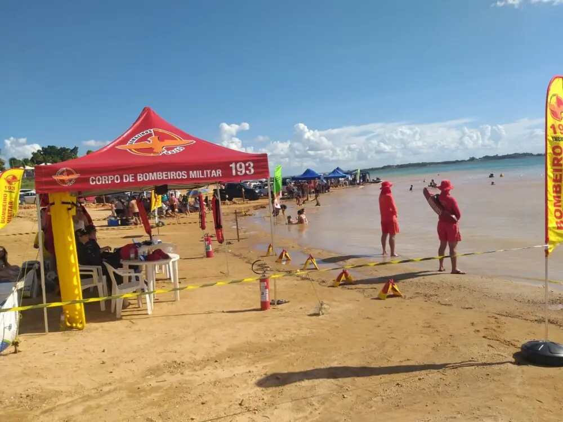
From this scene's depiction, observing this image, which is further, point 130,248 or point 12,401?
point 130,248

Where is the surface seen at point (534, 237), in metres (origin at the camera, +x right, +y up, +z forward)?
(7.36, -0.78, 12.15)

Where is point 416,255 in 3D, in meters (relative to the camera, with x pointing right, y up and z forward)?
(3.47, -1.15, 10.70)

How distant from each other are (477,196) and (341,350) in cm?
2984

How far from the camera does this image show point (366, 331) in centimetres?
544

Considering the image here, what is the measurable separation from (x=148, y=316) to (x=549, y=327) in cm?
560

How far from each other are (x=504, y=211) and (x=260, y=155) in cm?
1657

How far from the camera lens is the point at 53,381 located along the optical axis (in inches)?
172

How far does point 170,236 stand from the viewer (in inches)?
680

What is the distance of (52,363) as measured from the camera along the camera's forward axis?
15.7 feet

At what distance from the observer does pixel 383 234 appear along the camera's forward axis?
34.7ft

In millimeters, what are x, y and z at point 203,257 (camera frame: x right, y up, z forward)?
(-2235, -1331, 11969)

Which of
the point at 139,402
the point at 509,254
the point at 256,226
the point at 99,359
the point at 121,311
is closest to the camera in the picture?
the point at 139,402

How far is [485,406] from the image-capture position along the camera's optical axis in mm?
3502

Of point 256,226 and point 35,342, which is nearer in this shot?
point 35,342

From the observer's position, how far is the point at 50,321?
6.26 m

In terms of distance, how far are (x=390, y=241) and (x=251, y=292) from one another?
176 inches

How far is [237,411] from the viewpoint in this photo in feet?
11.9

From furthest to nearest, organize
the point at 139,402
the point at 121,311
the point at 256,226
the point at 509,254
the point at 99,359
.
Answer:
the point at 256,226
the point at 509,254
the point at 121,311
the point at 99,359
the point at 139,402

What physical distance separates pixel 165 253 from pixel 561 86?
599cm

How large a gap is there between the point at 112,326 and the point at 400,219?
49.6 feet

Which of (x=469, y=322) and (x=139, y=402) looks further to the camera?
(x=469, y=322)

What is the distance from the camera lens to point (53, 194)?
5762 millimetres
